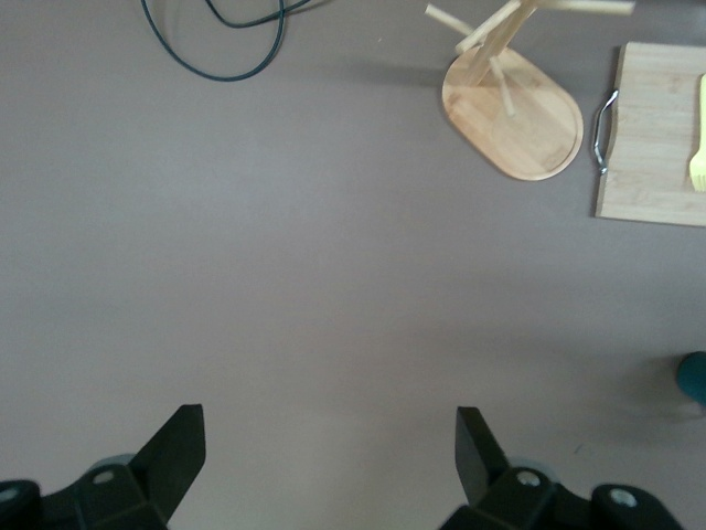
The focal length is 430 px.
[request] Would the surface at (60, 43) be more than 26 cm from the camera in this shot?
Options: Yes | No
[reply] Yes
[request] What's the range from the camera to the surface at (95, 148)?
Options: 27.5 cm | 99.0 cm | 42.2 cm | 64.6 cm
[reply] 64.6 cm
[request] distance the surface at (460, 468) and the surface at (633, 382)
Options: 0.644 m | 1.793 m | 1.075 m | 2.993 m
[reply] 0.644 m
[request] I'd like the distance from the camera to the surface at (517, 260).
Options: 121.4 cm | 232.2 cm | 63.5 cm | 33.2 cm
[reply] 63.5 cm
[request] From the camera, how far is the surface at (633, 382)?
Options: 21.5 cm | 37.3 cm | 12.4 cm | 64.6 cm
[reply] 64.6 cm
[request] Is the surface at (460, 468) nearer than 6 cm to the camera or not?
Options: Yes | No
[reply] No
